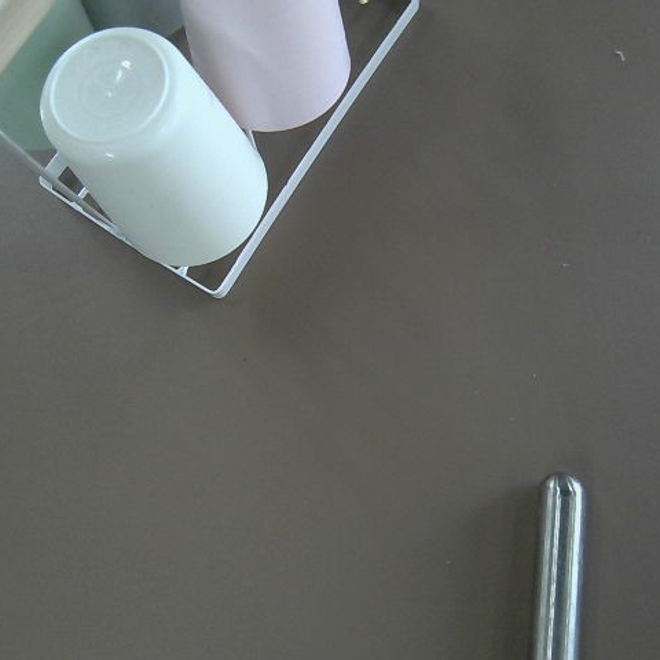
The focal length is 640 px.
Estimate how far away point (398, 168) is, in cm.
38.7
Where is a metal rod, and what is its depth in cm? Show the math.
Location: (563, 501)
Endpoints: (538, 566), (582, 569)
Apparent span = √((582 − 538)² + (569 − 566)²) = 44 px
Real span ≈ 2.2 cm
Depth = focal length × real span ÷ apparent span = 640 × 2.2 ÷ 44 = 32.0 cm
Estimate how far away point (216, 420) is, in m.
0.369
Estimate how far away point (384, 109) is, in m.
0.393
